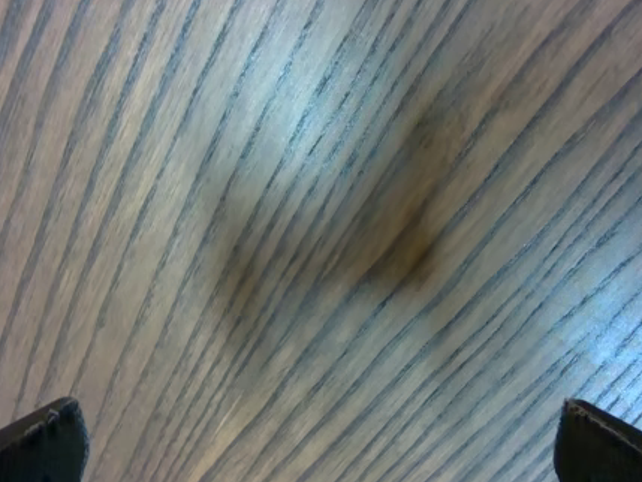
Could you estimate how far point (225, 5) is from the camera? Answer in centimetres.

13.1 cm.

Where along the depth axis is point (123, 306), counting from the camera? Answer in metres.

0.161 m.

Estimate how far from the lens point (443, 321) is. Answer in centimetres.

14.4 cm.

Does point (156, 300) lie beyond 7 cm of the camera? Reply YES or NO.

YES.

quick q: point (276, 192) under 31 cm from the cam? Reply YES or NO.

YES.

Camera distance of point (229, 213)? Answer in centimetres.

14.6 cm.

